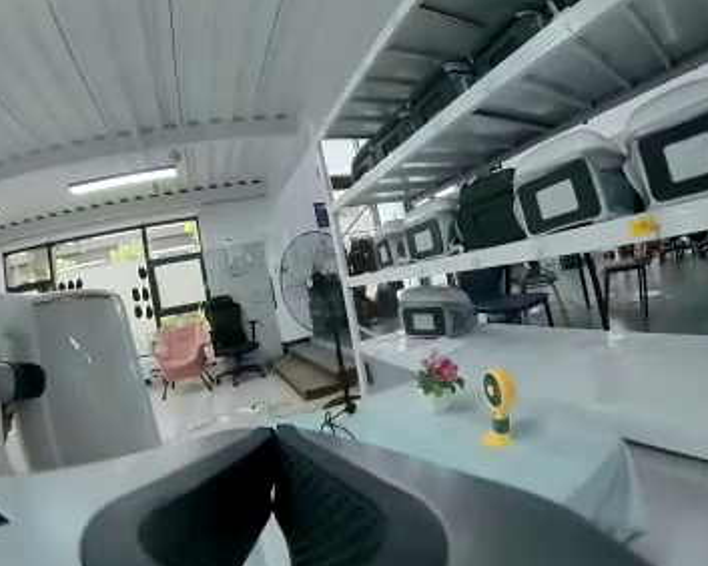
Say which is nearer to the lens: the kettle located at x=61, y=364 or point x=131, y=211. The kettle located at x=61, y=364.
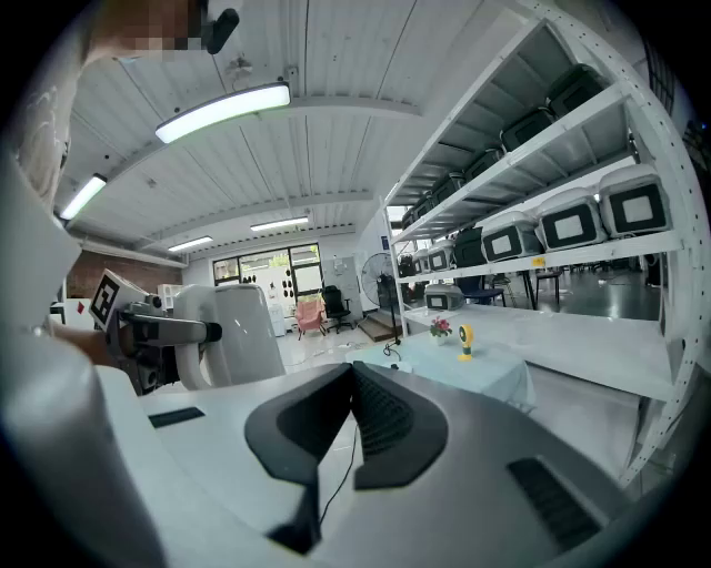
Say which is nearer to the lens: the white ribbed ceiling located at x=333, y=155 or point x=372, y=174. The white ribbed ceiling located at x=333, y=155.
